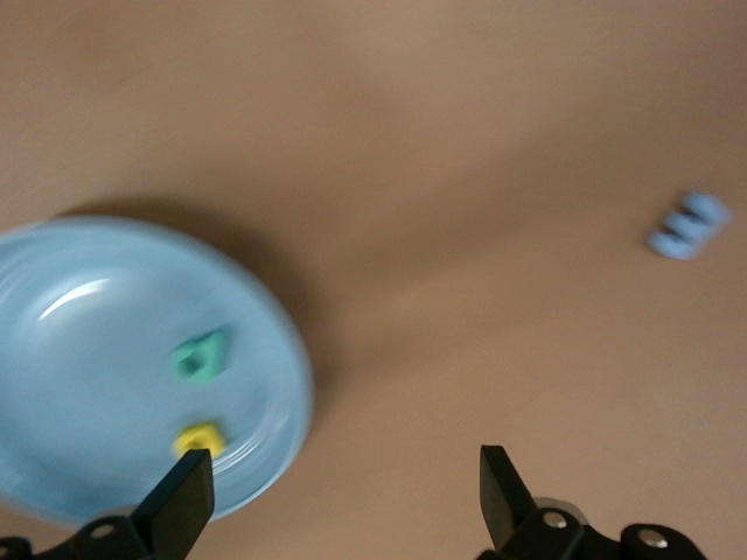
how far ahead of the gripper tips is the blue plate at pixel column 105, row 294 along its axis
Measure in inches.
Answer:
around 3.1 in
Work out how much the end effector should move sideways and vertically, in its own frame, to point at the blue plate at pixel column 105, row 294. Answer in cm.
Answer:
13.4 cm left / 5.0 cm up
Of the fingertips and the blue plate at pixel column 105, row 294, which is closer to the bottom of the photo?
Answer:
the fingertips
